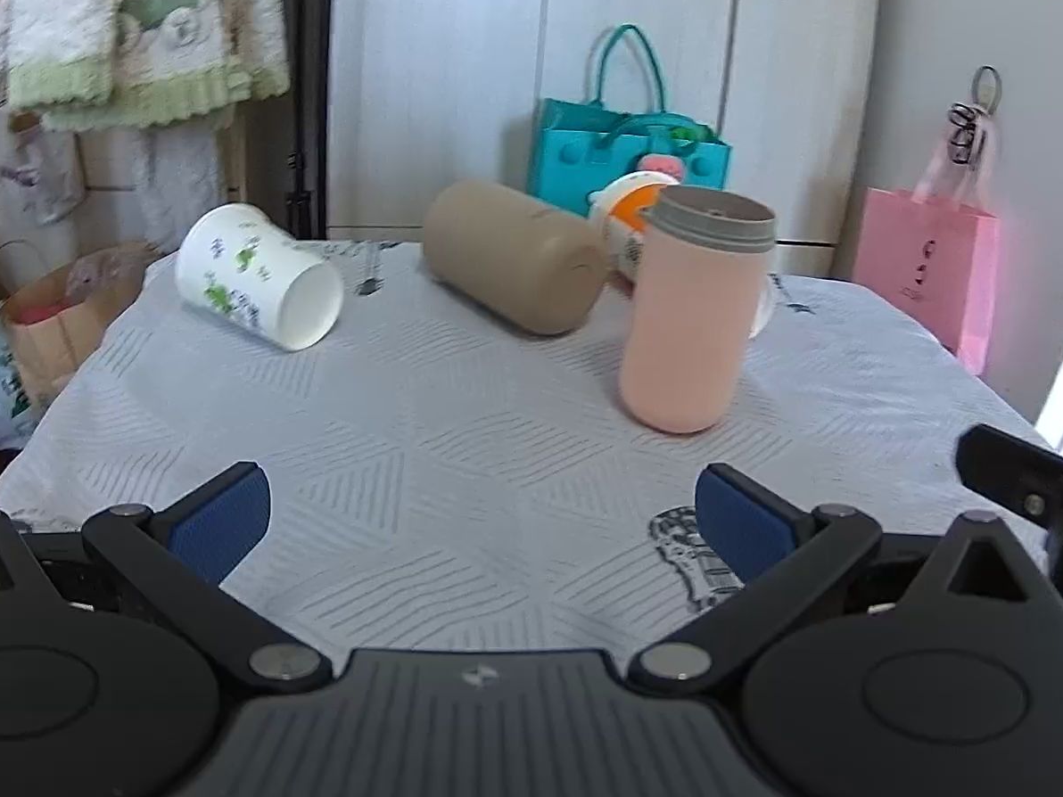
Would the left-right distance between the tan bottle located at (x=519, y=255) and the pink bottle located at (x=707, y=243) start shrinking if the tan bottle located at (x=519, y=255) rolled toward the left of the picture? no
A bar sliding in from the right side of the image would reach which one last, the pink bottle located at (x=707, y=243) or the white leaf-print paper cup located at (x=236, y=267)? the white leaf-print paper cup
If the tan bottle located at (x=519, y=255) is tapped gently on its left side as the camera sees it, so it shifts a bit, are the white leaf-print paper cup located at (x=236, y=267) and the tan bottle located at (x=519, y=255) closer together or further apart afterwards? further apart
